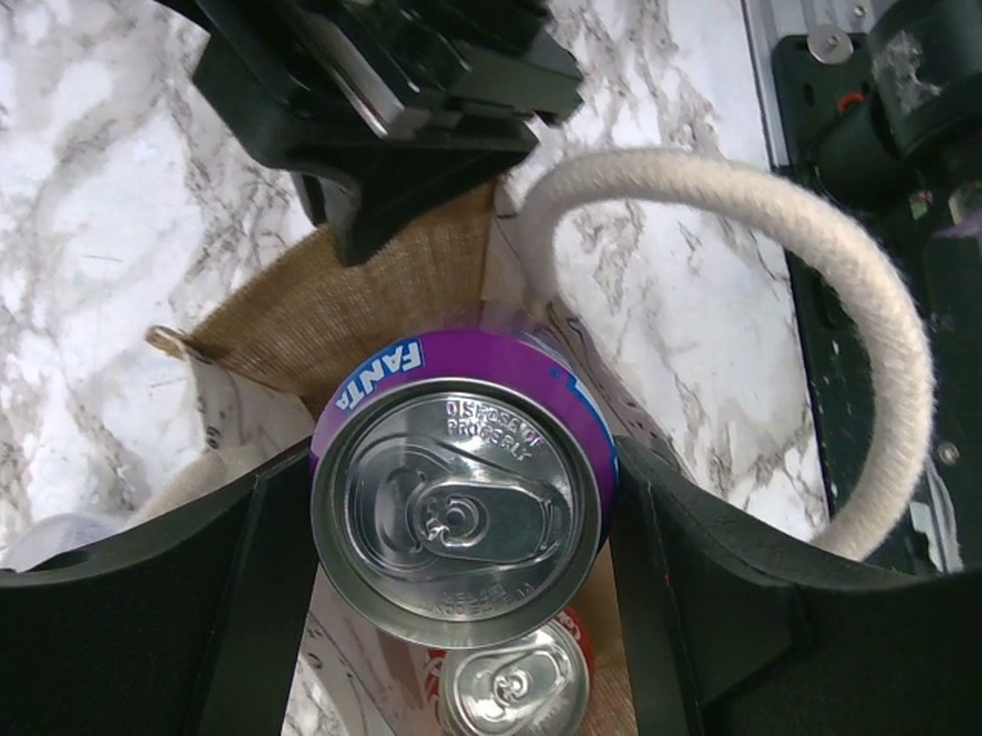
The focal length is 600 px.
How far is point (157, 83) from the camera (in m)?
0.36
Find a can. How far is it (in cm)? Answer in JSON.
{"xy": [465, 460], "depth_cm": 11.4}
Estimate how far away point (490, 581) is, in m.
0.12
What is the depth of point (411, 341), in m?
0.12
